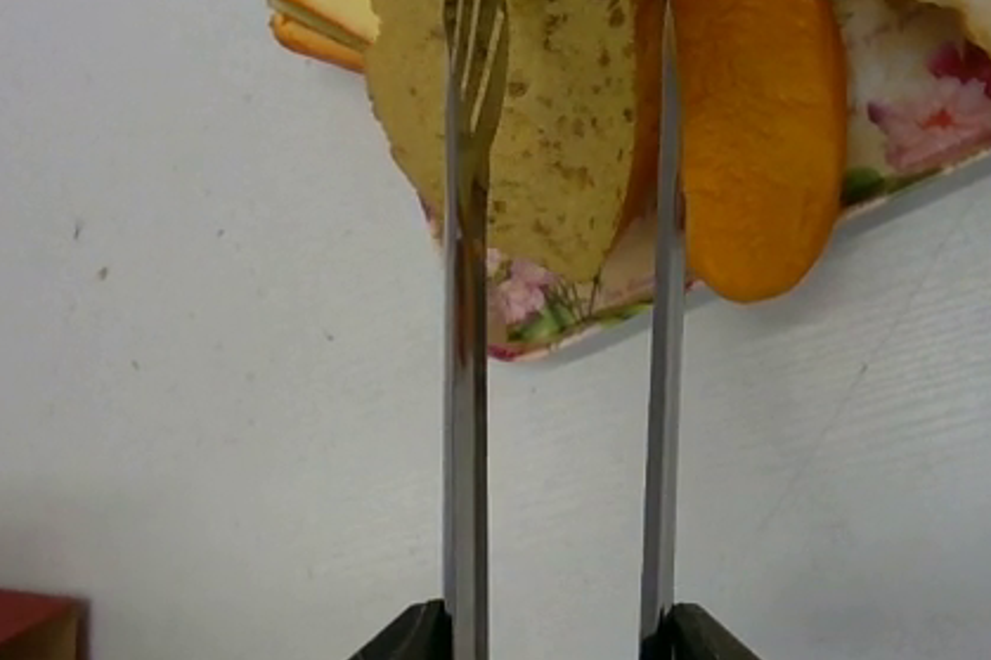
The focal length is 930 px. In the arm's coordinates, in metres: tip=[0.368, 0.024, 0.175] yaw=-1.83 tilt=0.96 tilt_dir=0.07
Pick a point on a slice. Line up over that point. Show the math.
Slice: pixel (758, 29)
Going straight down, the gripper lands at: (777, 529)
Error right in the image ~ 0.006 m, ignoring height (the point only appears left of the landing spot because of the viewpoint)
Error up in the image ~ 0.139 m
Image right, in the arm's axes = (cos(yaw), sin(yaw)) = (cos(-1.83), sin(-1.83)) = (-0.256, -0.967)
Image up, in the arm's axes = (-sin(yaw), cos(yaw)) = (0.967, -0.256)
Move = error right * image right + error up * image up = 0.006 * (-0.256, -0.967) + 0.139 * (0.967, -0.256) = (0.133, -0.041) m
Goal = tip + move = (0.368, 0.024) + (0.133, -0.041) = (0.501, -0.017) m
Length of the move = sqrt(0.133**2 + (-0.041)**2) = 0.139 m
Lined up before the move (within 0.02 m)? 0.139 >= 0.02, so no
